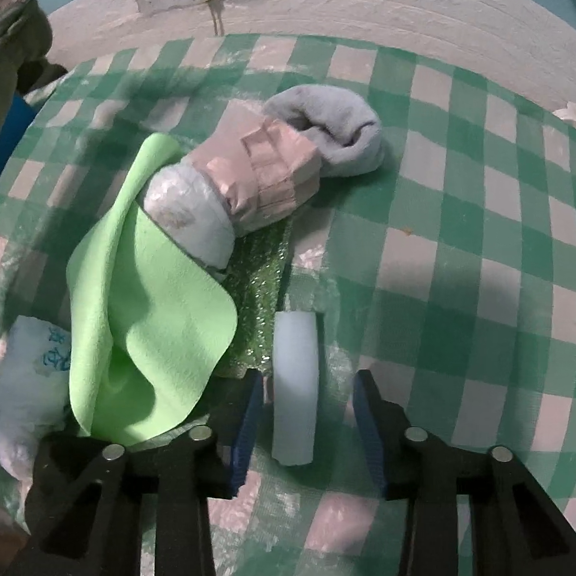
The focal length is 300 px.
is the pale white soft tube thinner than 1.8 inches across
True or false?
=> true
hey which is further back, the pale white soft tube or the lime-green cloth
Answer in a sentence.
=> It's the pale white soft tube.
